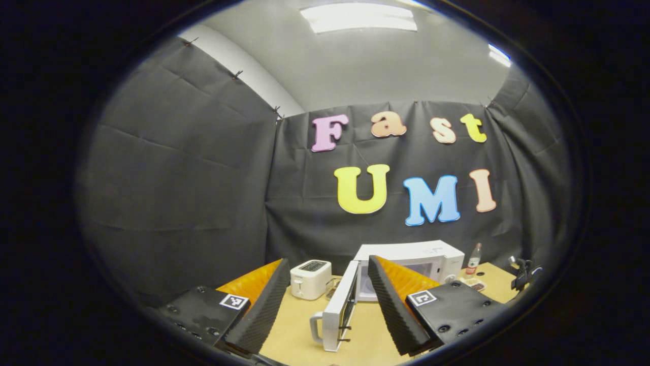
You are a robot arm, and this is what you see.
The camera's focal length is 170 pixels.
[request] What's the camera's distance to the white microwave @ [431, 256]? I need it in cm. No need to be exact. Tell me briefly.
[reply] In camera coordinates, the white microwave @ [431, 256] has a depth of 46 cm.
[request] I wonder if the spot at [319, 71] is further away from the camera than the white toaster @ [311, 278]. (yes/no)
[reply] yes
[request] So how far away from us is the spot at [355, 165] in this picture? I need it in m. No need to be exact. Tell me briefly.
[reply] The spot at [355, 165] lies at roughly 1.04 m from the camera.
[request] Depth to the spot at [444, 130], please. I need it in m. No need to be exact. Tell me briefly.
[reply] The camera sees the spot at [444, 130] at a depth of 0.91 m.
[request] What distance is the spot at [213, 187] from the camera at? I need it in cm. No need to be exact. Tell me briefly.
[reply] The distance from the camera to the spot at [213, 187] is 73 cm.
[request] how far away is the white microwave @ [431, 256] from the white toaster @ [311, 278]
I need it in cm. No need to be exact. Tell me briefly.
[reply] As the crow flies, the white toaster @ [311, 278] to the white microwave @ [431, 256] is 50 cm.
